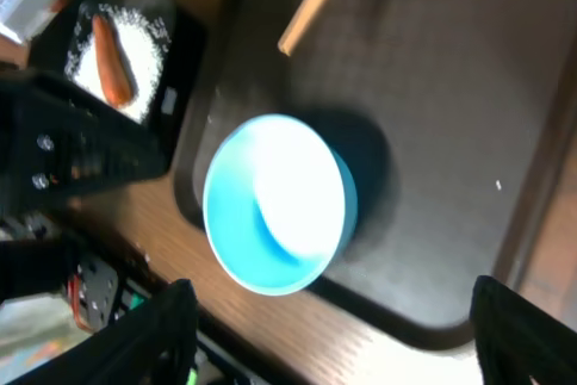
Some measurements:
Compared to the light-blue cup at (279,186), is the carrot down or up on screen?
Up.
The carrot is the destination. Which way should the light-blue cup be pushed: left or right?
Left.
